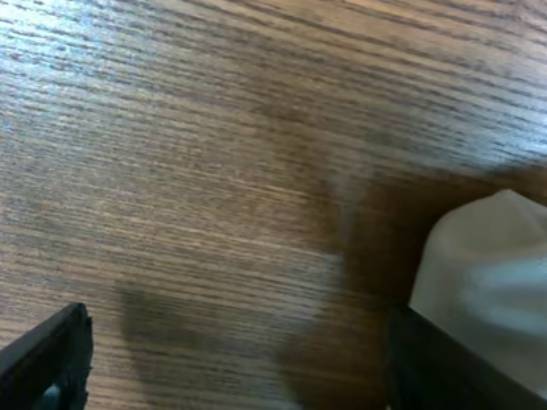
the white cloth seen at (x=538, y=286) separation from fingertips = 8.3 cm
